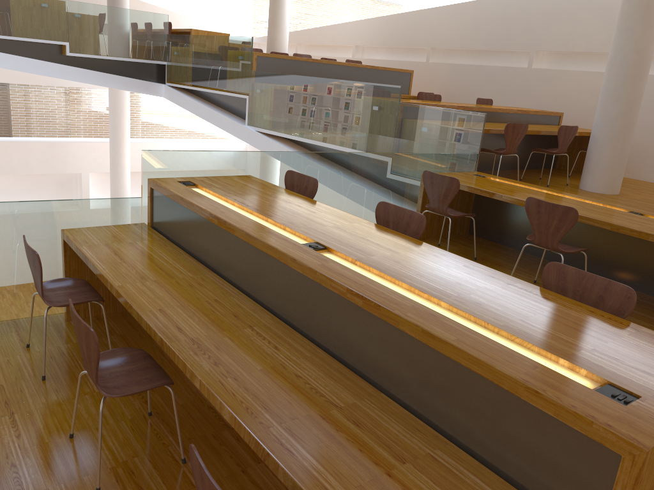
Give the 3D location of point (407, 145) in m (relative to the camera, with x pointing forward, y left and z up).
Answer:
(6.05, -0.86, 1.07)

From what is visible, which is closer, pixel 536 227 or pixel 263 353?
pixel 263 353

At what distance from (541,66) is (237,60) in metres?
4.77

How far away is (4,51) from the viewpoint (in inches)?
337

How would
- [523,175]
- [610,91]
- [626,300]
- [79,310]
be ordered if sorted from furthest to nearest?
[523,175] > [610,91] > [79,310] > [626,300]

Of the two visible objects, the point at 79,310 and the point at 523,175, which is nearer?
the point at 79,310

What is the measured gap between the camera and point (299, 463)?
1.61 meters

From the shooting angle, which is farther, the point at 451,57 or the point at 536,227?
the point at 451,57

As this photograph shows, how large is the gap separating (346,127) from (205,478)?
5.67 meters

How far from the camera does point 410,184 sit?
505cm

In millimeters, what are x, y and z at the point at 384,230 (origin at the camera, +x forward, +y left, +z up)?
(2963, -299, 75)

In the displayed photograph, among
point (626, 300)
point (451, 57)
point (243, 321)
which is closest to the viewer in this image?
point (626, 300)

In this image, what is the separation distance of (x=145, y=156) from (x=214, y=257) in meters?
1.12

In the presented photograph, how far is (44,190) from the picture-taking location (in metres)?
13.8

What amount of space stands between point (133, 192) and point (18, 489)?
1366 centimetres

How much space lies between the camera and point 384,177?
486 cm

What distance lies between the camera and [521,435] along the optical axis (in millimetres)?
1580

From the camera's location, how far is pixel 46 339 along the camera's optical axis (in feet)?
11.1

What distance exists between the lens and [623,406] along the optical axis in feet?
4.83

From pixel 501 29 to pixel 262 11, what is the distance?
788cm

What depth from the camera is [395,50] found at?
11.5 metres

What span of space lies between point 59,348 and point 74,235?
0.67m

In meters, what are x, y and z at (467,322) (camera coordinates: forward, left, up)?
(1.96, -0.49, -0.27)
